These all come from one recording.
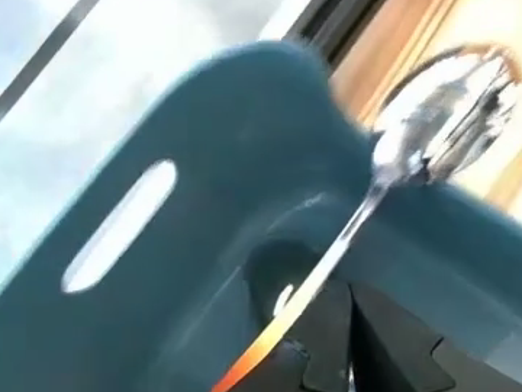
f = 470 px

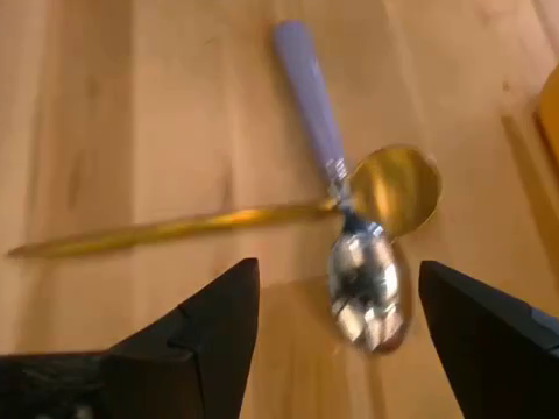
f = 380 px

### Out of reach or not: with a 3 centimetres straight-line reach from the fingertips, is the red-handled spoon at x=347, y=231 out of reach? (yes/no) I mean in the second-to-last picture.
Yes

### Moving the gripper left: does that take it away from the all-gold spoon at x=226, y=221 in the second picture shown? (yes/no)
No

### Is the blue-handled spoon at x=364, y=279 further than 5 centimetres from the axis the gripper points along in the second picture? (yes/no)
No

